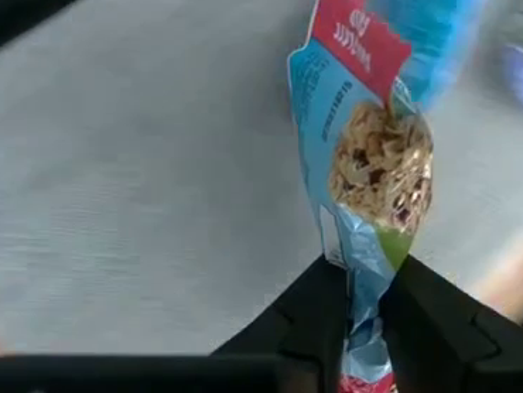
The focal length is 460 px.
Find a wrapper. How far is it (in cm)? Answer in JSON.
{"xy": [366, 146], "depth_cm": 8.3}
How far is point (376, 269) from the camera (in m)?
0.087
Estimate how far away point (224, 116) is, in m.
0.106
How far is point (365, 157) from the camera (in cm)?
8.3
